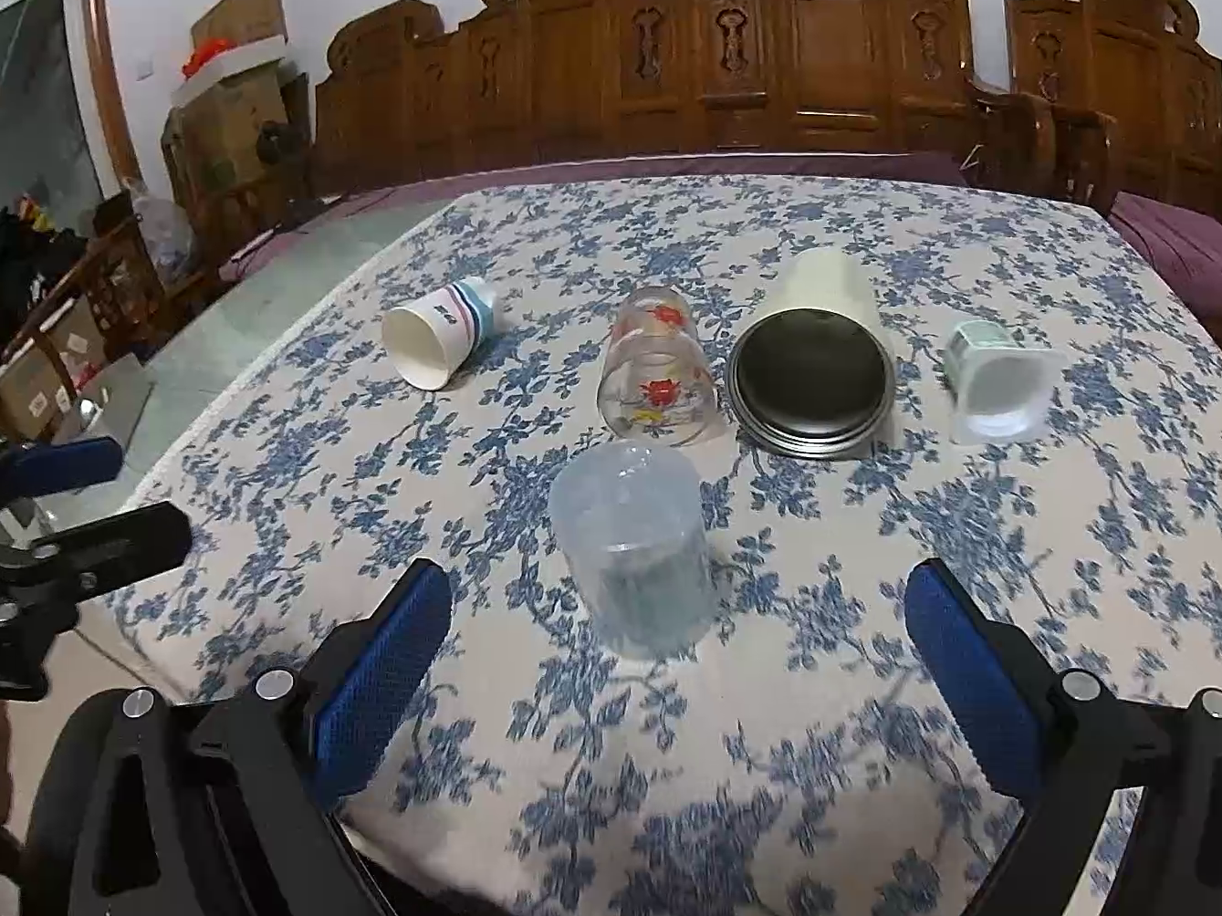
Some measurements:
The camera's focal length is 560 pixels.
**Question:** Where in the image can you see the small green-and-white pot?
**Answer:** (997, 379)

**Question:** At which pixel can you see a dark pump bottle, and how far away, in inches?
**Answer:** I can't see the dark pump bottle here.

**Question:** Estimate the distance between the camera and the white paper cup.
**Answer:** 14.8 inches, roughly.

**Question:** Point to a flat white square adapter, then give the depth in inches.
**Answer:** There isn't a flat white square adapter in this view.

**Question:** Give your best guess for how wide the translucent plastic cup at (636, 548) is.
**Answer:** Looks like 2.0 inches.

